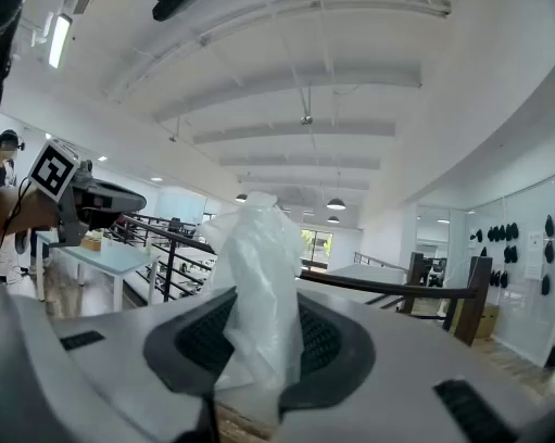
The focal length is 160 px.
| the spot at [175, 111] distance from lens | 272 cm. |
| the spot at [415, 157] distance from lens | 205 cm. |
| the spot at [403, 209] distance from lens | 299 cm. |
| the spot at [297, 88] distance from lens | 199 cm. |
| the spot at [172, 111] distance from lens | 274 cm. |
